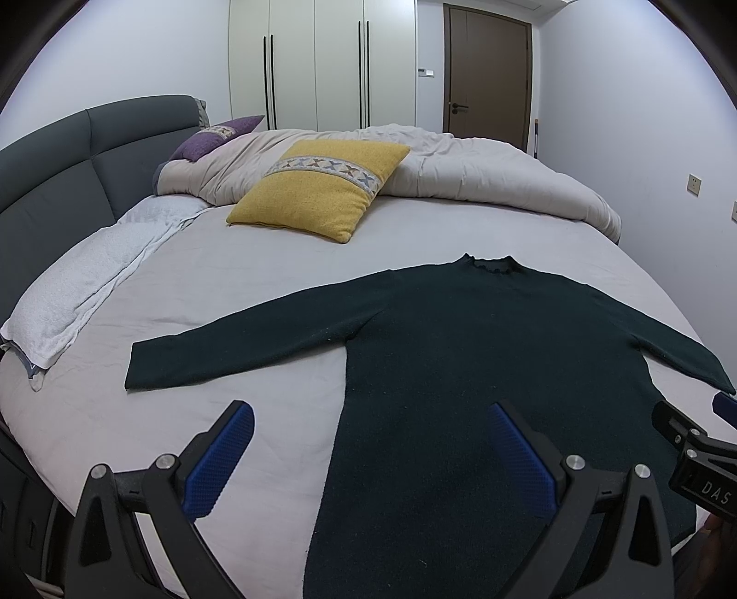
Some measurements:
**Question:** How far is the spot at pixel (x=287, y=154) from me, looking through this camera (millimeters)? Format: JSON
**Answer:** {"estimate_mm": 792}

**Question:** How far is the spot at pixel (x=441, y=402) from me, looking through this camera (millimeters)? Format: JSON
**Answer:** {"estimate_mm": 294}

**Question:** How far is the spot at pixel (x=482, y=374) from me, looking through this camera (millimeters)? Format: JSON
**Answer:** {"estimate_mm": 320}

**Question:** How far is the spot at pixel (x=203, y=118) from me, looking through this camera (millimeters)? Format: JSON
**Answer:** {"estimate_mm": 1445}

